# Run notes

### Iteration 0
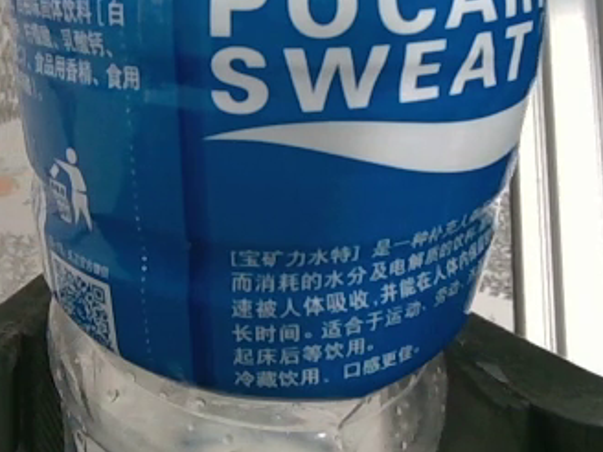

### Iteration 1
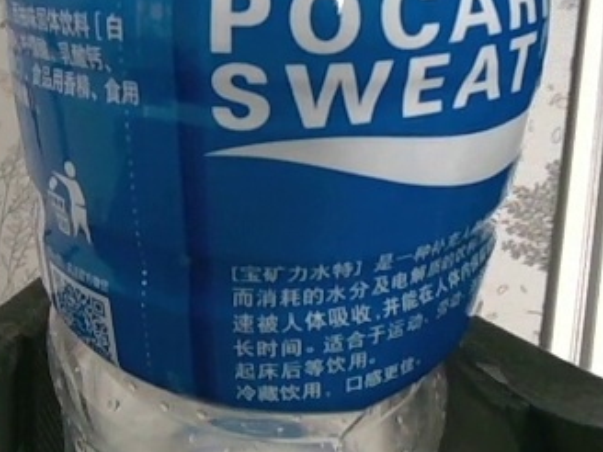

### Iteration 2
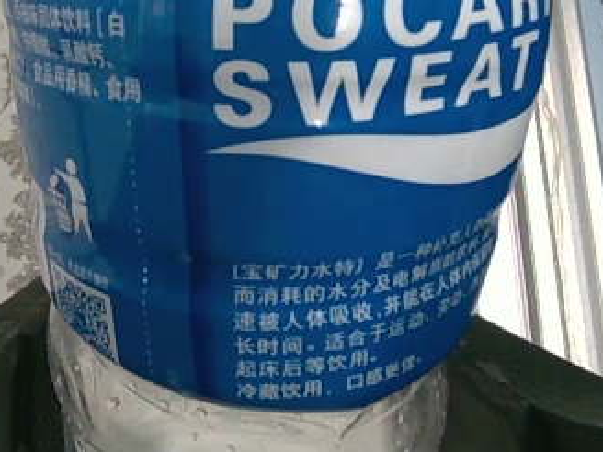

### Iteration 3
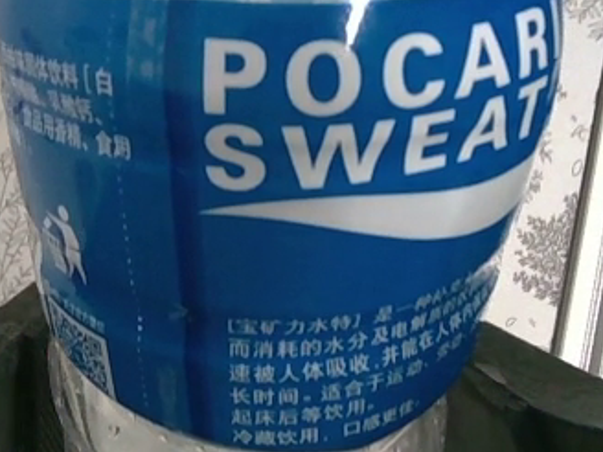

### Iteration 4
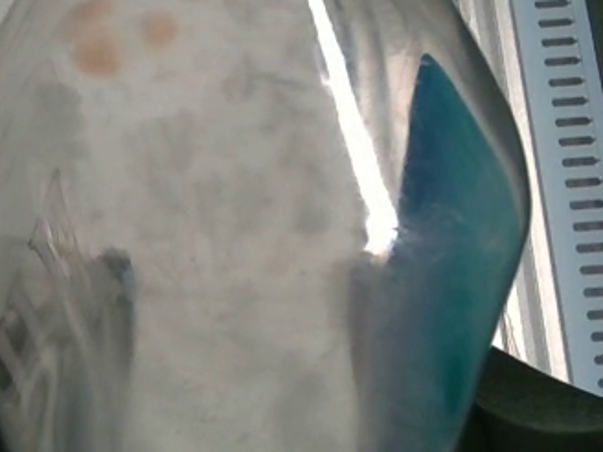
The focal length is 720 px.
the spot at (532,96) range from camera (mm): 390
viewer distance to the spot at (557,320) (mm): 373
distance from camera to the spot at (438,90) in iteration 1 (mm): 65
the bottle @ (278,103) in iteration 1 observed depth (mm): 62
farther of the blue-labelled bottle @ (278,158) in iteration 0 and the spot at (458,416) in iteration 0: spot at (458,416) in iteration 0
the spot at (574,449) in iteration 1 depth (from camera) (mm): 59
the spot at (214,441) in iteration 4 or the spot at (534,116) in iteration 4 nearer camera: spot at (214,441) in iteration 4
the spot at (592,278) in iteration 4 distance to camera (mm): 377
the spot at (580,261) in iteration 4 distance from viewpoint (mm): 378
